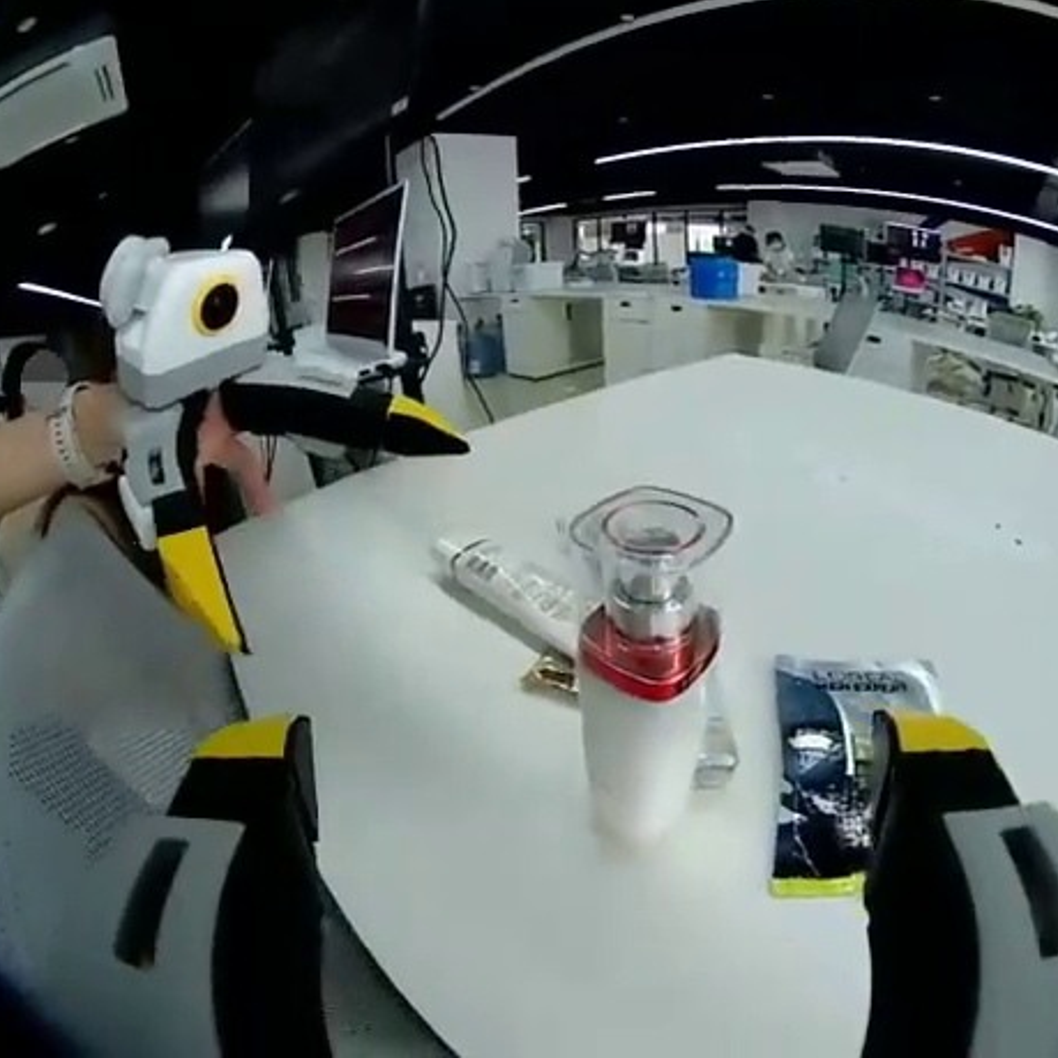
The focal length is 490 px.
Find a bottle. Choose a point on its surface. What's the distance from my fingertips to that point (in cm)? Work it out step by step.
Where the fingertips would meet: at (633, 702), depth ~ 12.8 cm
Bottle: at (651, 637), depth ~ 13.2 cm
Ahead = object depth - fingertip depth = 13.2 - 12.8 = 0.4 cm
Right of the fingertips ~ 0.5 cm
Down from the fingertips ~ -1.8 cm
Distance = sqrt(ahead**2 + right**2 + down**2) = sqrt(0.4**2 + 0.5**2 + (-1.8)**2) = 1.9 cm
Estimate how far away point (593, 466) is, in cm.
55.8
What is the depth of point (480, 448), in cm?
63.1
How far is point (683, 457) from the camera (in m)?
0.571
